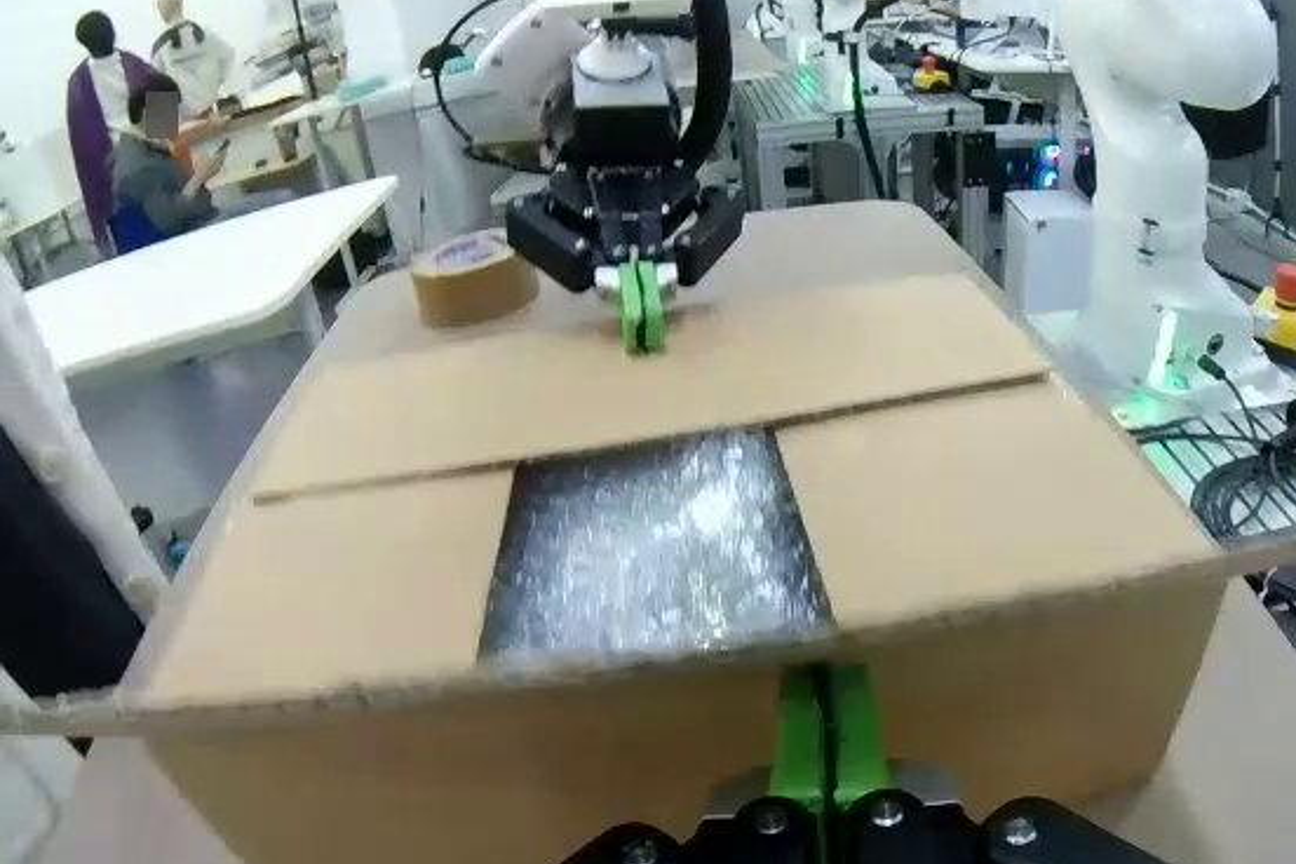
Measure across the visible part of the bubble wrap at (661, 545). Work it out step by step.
Physical size ~ 10.2 cm
Opposite edges: (496, 570), (800, 525)
Apparent size = sqrt((800 - 496)**2 + (570 - 525)**2) = 307 px
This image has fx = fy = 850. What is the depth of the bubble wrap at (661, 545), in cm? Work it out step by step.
Depth = focal length * physical size / apparent size = 850 * 10.2 / 307 = 28.2 cm
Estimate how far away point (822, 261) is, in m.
0.736
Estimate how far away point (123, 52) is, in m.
2.985
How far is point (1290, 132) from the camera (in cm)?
299.8
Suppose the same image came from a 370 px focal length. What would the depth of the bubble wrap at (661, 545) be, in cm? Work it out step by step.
Depth = focal length * physical size / apparent size = 370 * 10.2 / 307 = 12.3 cm
